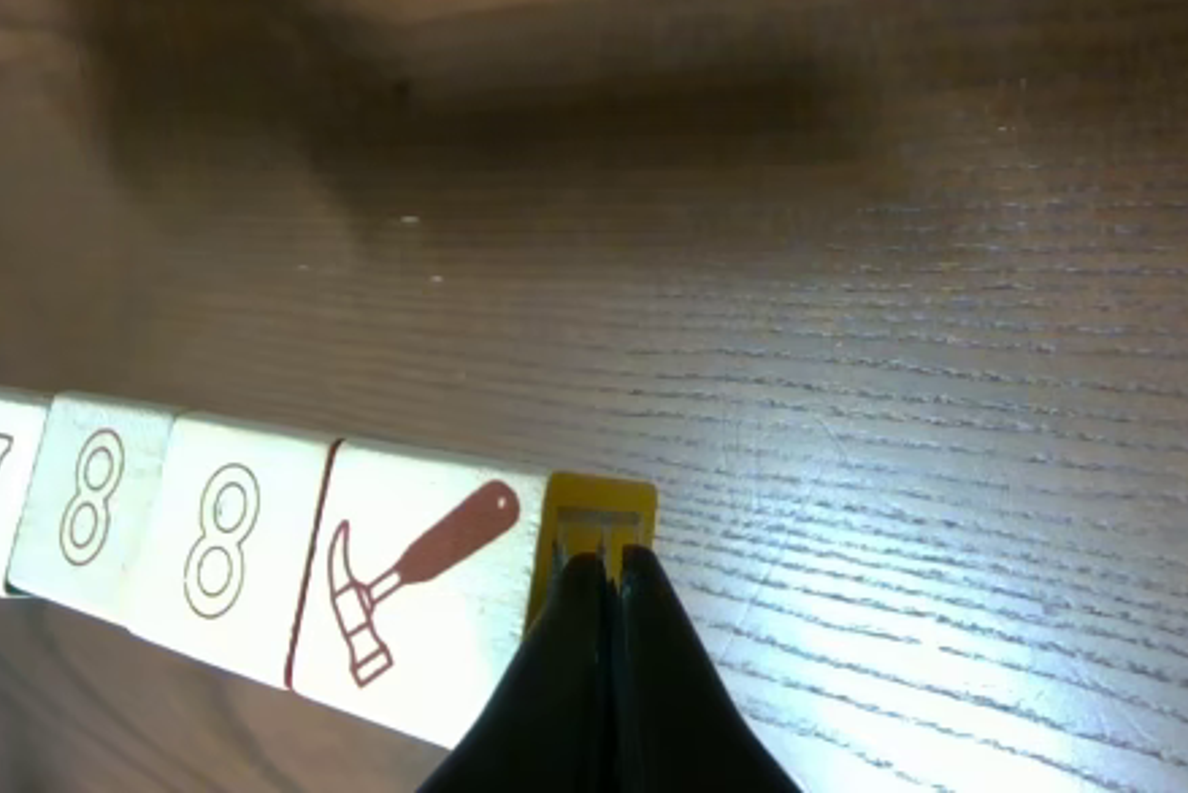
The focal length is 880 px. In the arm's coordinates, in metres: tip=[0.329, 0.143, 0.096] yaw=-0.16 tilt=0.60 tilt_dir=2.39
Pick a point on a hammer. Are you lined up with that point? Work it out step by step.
Hammer: at (483, 512)
Spot straight below the gripper: (834, 420)
Offset right in the image ≈ -0.016 m
Offset up in the image ≈ 0.009 m (measured in the arm's xy plane; from this camera angle, the point appears below the landing spot)
Image right, in the arm's axes = (cos(yaw), sin(yaw)) = (cos(-0.16), sin(-0.16)) = (0.987, -0.159)
Image up, in the arm's axes = (-sin(yaw), cos(yaw)) = (0.159, 0.987)
Move = offset right × image right + offset up × image up = -0.016 × (0.987, -0.159) + 0.009 × (0.159, 0.987) = (-0.014, 0.011) m
Goal = tip + move = (0.329, 0.143) + (-0.014, 0.011) = (0.315, 0.154) m
Length of the move = √((-0.014)² + 0.011²) = 0.018 m
Lined up (within 0.02 m)? 0.018 < 0.02, so yes
